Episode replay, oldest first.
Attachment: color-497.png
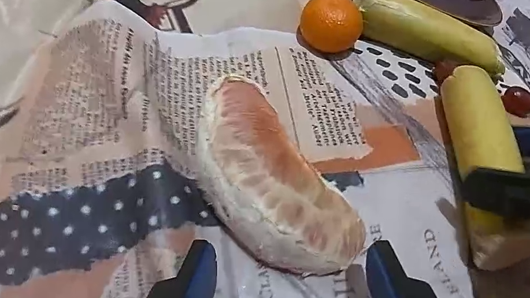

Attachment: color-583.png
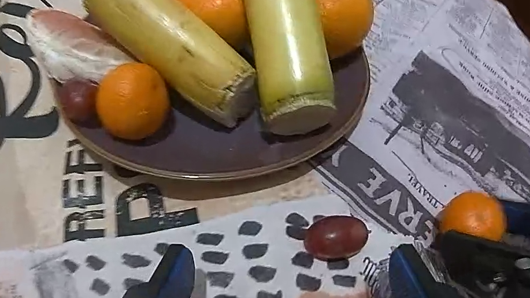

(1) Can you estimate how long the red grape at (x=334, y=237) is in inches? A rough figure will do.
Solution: around 1 inch
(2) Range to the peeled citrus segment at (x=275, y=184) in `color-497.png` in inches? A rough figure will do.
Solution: around 5 inches
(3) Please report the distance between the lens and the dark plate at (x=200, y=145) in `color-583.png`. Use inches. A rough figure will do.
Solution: around 7 inches
